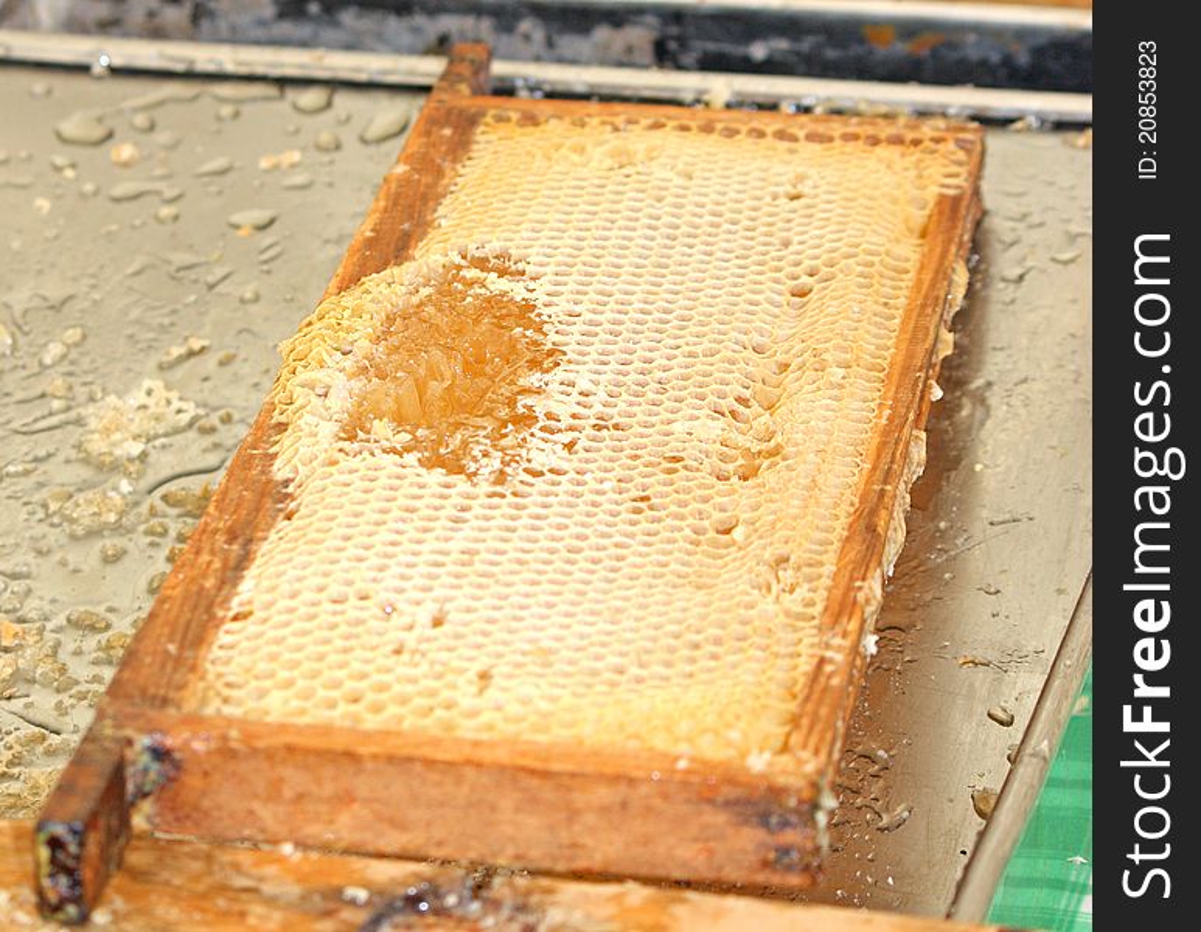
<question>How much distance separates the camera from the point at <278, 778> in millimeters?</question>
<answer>886 millimetres</answer>
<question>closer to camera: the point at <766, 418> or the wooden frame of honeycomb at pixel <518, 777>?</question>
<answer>the wooden frame of honeycomb at pixel <518, 777></answer>
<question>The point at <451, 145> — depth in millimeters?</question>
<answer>1180 millimetres</answer>
